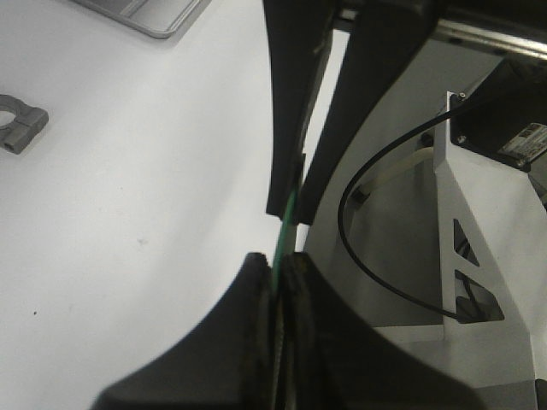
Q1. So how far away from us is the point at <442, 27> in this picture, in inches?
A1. It's 5.1 in away.

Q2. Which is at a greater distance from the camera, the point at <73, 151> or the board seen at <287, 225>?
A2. I'd go with the point at <73, 151>.

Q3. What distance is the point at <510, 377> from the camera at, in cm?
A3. It's 34.5 cm away.

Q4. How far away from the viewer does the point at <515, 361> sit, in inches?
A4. Close to 13.7 in.

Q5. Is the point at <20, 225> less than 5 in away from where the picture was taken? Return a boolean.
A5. False

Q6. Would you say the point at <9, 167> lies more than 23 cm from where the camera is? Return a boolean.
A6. True

